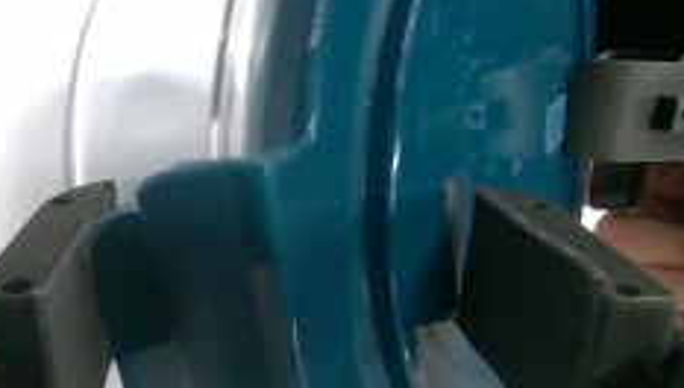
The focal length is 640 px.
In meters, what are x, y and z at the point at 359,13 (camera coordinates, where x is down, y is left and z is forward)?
(-0.024, -0.002, 0.087)

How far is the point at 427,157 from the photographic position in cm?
10.3

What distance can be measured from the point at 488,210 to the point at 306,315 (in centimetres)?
3.7

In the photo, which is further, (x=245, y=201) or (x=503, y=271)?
(x=503, y=271)

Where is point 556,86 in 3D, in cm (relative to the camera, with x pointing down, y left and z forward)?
(-2.5, -5.0, 16.3)

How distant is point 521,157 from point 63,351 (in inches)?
4.35

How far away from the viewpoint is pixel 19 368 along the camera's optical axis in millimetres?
70

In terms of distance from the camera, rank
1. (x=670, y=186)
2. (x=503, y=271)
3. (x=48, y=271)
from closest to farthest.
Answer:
1. (x=48, y=271)
2. (x=503, y=271)
3. (x=670, y=186)

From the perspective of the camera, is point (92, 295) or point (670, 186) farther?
point (670, 186)

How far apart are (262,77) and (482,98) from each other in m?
0.06

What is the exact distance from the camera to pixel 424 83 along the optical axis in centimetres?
10.5

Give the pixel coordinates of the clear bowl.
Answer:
(159, 72)

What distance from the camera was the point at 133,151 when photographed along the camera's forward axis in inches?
4.77

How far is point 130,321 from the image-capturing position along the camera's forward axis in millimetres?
91

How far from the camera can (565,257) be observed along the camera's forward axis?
0.09m

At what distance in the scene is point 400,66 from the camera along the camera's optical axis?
92 millimetres

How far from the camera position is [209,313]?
83 millimetres
